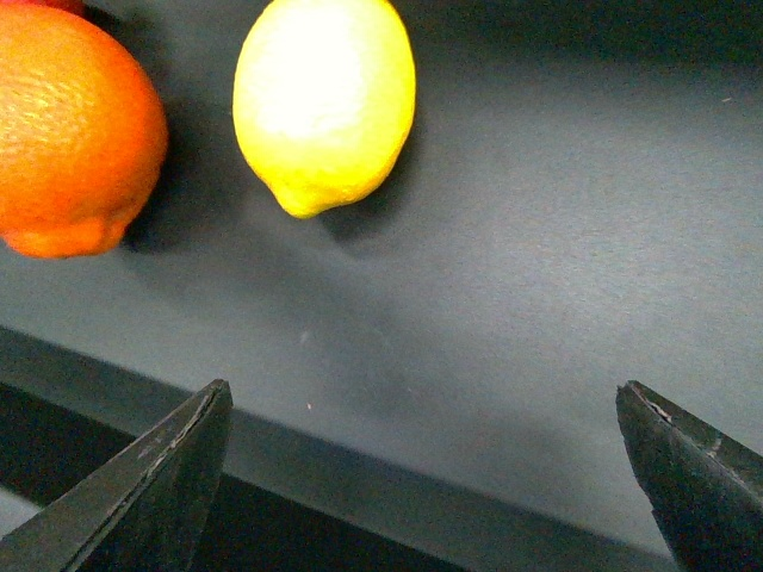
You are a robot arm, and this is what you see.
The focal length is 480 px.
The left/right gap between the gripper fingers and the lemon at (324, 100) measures 2.5 centimetres to the left.
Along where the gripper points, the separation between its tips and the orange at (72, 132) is 8.6 centimetres.
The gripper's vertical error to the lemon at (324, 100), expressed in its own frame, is 4.8 centimetres up.
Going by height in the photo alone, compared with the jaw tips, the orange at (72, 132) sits higher.
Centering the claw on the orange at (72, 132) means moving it 11.1 centimetres to the left and 3.7 centimetres up.
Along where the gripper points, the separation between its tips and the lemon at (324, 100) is 7.6 centimetres.
